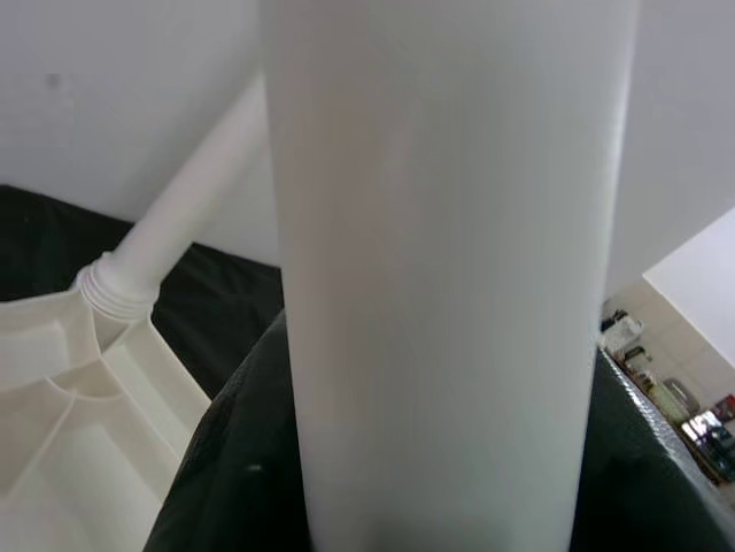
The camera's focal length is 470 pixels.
viewer distance to the spot at pixel (540, 246) ... 2.2 inches
depth reading for the spot at pixel (45, 380) ... 12.9 inches
d_depth(the spot at pixel (48, 101), the spot at pixel (338, 513)) ... 12.9 inches
closest between the spot at pixel (426, 327) and the spot at pixel (30, 220) ... the spot at pixel (426, 327)
